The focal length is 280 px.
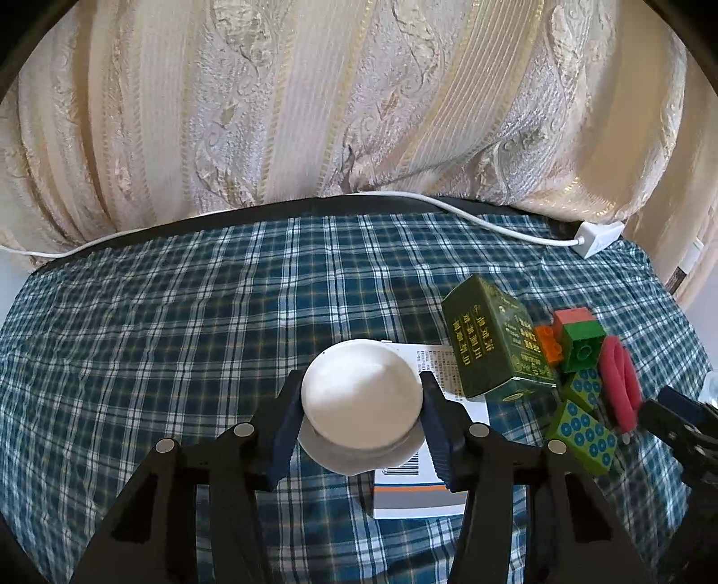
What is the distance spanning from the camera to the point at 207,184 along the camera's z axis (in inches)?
10.75

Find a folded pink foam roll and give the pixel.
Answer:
(621, 382)

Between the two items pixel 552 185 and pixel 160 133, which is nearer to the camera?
pixel 160 133

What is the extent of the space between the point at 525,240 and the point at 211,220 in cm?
37.8

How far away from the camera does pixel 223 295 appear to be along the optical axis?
211 millimetres

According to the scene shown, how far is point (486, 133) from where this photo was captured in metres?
0.223

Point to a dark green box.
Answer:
[493, 346]

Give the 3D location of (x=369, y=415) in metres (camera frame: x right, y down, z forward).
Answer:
(0.004, 0.042, 0.098)

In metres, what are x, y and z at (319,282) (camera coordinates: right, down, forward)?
(-0.033, -0.017, 0.223)

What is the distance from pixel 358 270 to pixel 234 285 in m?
0.109

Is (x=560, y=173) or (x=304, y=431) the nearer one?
(x=304, y=431)

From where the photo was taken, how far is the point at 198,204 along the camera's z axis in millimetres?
290

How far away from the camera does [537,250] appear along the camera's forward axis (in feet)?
0.916

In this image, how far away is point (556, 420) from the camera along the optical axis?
13.6cm

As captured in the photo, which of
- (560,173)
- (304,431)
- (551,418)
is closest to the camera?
(304,431)

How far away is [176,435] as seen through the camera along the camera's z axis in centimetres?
13.0

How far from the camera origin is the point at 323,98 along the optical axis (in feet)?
0.725

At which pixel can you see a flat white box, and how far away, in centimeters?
[417,499], 10.3 centimeters

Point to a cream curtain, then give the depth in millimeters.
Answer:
(313, 99), 221 millimeters

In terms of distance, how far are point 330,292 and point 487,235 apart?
0.656 ft

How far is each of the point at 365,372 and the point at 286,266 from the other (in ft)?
0.508
